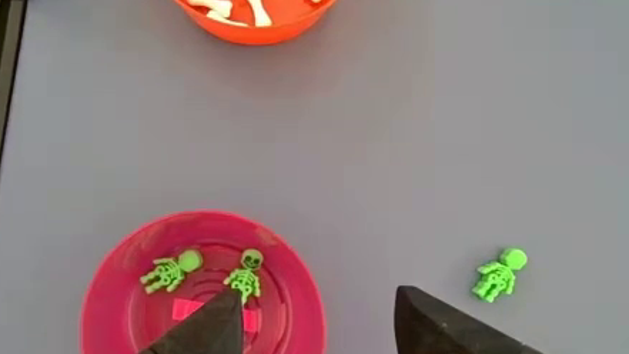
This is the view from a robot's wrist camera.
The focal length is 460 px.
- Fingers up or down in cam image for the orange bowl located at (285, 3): up
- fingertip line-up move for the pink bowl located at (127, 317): left 9.1 cm and down 7.6 cm
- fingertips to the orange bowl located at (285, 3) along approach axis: 19.8 cm
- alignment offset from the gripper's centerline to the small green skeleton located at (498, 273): right 11.7 cm and down 5.5 cm
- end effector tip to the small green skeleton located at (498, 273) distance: 19.3 cm
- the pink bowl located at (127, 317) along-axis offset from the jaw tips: 12.9 cm
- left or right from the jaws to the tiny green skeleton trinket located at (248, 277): left
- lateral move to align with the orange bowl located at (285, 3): left 0.3 cm
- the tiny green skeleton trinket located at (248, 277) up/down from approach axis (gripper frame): down 5.3 cm
